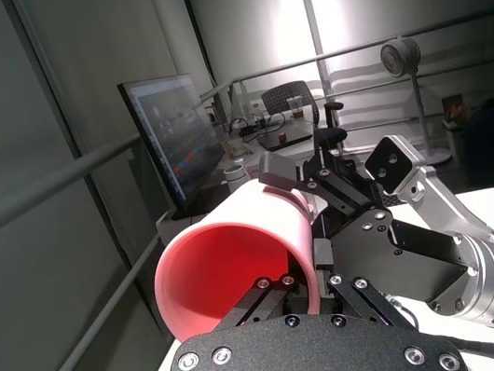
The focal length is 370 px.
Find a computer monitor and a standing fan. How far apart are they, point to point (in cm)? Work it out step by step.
Computer monitor: at (171, 135), depth ≈ 107.3 cm
Standing fan: at (403, 53), depth ≈ 260.6 cm
Difference in the image plane ≈ 132.2 cm
Depth difference = 260.6 - 107.3 = 153.3 cm
Distance = sqrt(difference in the image plane^2 + depth difference^2) = sqrt(132.2^2 + 153.3^2) = 202.4 cm
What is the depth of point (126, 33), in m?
1.83
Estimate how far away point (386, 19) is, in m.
2.94
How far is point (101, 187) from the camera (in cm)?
131.0
